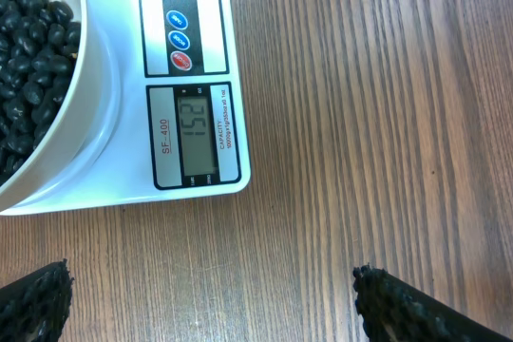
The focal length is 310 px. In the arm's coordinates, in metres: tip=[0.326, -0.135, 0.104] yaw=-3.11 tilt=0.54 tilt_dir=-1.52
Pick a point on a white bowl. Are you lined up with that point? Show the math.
White bowl: pixel (52, 156)
Spot straight below the gripper: (222, 234)
Offset right in the image ≈ -0.067 m
Offset up in the image ≈ 0.041 m
Image right, in the arm's axes = (cos(yaw), sin(yaw)) = (cos(-3.11), sin(-3.11)) = (-1.000, -0.032)
Image up, in the arm's axes = (-sin(yaw), cos(yaw)) = (0.032, -1.000)
Move = offset right × image right + offset up × image up = -0.067 × (-1.000, -0.032) + 0.041 × (0.032, -1.000) = (0.068, -0.039) m
New position = tip + move = (0.326, -0.135) + (0.068, -0.039) = (0.394, -0.174) m
Length of the move = √(0.068² + (-0.039)²) = 0.078 m
Lined up (within 0.02 m)? 0.078 ≥ 0.02, so no
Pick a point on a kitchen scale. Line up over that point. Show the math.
Kitchen scale: pixel (161, 152)
Spot straight below the gripper: (222, 234)
Offset right in the image ≈ -0.038 m
Offset up in the image ≈ 0.053 m
Image right, in the arm's axes = (cos(yaw), sin(yaw)) = (cos(-3.11), sin(-3.11)) = (-1.000, -0.032)
Image up, in the arm's axes = (-sin(yaw), cos(yaw)) = (0.032, -1.000)
Move = offset right × image right + offset up × image up = -0.038 × (-1.000, -0.032) + 0.053 × (0.032, -1.000) = (0.040, -0.052) m
New position = tip + move = (0.326, -0.135) + (0.040, -0.052) = (0.366, -0.187) m
Length of the move = √(0.040² + (-0.052)²) = 0.066 m
Lined up before moving (within 0.02 m)? 0.066 ≥ 0.02, so no
